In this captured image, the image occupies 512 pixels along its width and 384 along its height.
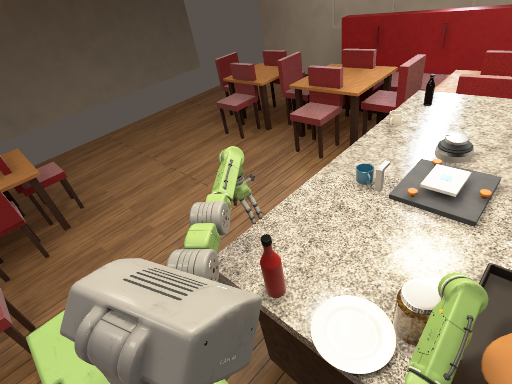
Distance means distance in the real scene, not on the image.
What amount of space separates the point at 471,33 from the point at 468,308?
4368mm

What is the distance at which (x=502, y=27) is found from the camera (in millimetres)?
3492

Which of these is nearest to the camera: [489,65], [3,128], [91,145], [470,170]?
[470,170]

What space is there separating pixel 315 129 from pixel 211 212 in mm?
3466

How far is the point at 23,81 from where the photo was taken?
6.276 meters

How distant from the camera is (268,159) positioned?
3896 millimetres

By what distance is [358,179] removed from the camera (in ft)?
5.222

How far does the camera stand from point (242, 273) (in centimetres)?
124.8

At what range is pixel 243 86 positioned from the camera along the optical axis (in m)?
4.481

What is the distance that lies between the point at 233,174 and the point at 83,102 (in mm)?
7644

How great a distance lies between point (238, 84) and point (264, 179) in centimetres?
181.3

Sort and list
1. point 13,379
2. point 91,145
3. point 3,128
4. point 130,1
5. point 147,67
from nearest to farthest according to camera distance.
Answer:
1. point 13,379
2. point 91,145
3. point 3,128
4. point 130,1
5. point 147,67

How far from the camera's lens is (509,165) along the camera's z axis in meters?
1.525

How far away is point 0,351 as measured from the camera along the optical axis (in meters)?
2.242

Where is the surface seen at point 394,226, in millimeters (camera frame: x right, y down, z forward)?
(604, 151, 1320)

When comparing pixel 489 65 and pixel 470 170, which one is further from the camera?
pixel 489 65

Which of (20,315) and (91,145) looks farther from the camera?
(91,145)

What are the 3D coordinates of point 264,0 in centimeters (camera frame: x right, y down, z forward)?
(17.4, -392.6, 620.1)

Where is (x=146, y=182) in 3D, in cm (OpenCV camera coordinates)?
(-142.4, -12.4, 393.4)

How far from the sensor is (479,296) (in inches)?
25.50

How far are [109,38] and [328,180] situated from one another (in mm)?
7573

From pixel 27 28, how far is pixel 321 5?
5.791m

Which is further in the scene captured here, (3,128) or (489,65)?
(3,128)
